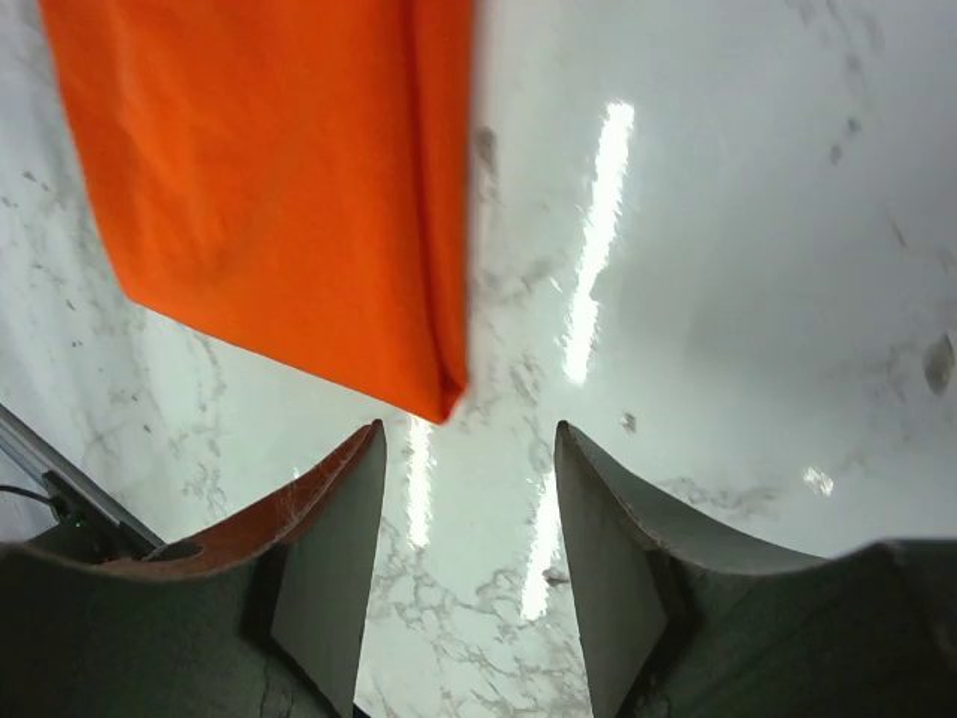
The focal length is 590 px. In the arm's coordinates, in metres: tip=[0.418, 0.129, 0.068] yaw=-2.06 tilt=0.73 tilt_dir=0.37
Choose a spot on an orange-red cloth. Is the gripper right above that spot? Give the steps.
Orange-red cloth: at (271, 148)
Where the gripper would land: (564, 365)
Error right in the image ~ -0.106 m
Error up in the image ~ 0.065 m
Image right, in the arm's axes = (cos(yaw), sin(yaw)) = (cos(-2.06), sin(-2.06)) = (-0.470, -0.883)
Image up, in the arm's axes = (-sin(yaw), cos(yaw)) = (0.883, -0.470)
Move = error right * image right + error up * image up = -0.106 * (-0.470, -0.883) + 0.065 * (0.883, -0.470) = (0.107, 0.063) m
Goal = tip + move = (0.418, 0.129) + (0.107, 0.063) = (0.525, 0.192) m
Distance to move = sqrt(0.107**2 + 0.063**2) = 0.124 m
Lined up (within 0.02 m)? 0.124 >= 0.02, so no
